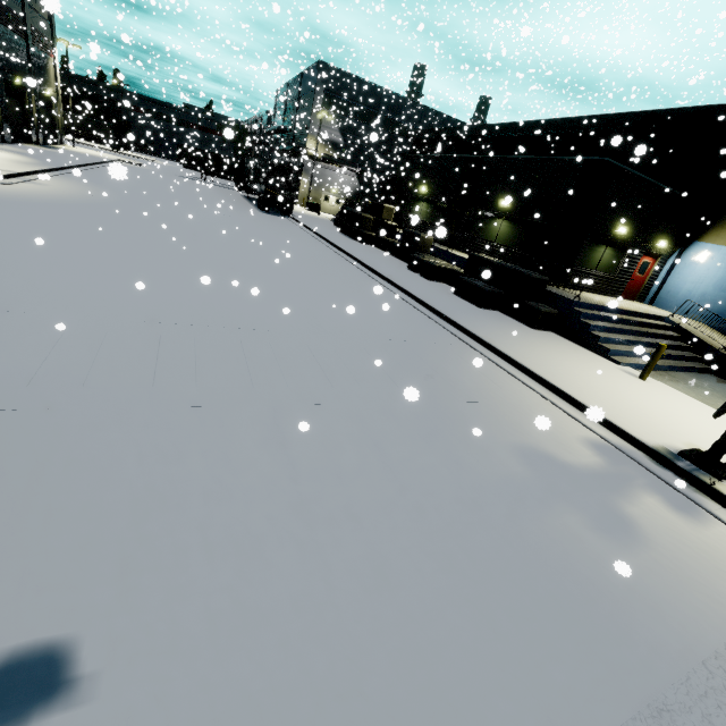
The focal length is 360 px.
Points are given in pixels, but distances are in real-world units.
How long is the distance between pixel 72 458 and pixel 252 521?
80.1 inches

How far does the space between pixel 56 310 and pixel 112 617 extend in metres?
6.19

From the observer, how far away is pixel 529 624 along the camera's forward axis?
11.1 ft

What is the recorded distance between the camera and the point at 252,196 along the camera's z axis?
1726 inches

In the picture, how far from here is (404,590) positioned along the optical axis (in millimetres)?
3383

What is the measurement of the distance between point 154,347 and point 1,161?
75.1 feet

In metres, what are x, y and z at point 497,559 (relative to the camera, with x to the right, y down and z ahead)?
(1.47, 2.15, 3.97)

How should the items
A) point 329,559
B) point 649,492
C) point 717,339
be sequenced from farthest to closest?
point 717,339 → point 649,492 → point 329,559

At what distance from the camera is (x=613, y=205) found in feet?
47.1

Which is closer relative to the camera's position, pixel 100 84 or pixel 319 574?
pixel 319 574

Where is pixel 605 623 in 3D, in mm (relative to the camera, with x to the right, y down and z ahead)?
(2389, 2568, 3580)

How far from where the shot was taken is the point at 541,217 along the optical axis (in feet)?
54.8

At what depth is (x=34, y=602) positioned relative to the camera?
2.62 m

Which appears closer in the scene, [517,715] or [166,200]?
[517,715]

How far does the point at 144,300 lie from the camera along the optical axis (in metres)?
8.04

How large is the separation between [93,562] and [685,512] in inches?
306

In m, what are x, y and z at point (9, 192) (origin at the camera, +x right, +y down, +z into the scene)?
(-14.06, -6.79, 14.45)

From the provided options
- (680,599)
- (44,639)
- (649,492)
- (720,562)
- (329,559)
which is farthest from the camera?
(649,492)

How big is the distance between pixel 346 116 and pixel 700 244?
39.1m

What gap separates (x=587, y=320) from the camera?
43.4ft

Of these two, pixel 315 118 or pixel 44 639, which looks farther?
pixel 315 118

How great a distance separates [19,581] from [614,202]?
18822 mm

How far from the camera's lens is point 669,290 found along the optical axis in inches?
753
